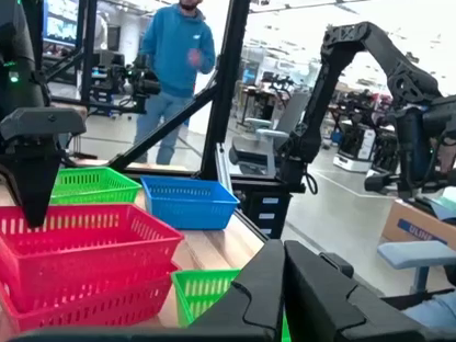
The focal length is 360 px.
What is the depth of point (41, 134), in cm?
28.7
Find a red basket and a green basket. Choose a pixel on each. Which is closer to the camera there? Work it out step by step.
Red basket: at (70, 254), depth ≈ 28.8 cm
Green basket: at (202, 286), depth ≈ 38.0 cm
Comparison: 28.8 < 38.0
Closer to the camera: red basket
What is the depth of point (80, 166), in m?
0.72
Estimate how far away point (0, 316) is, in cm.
33.8
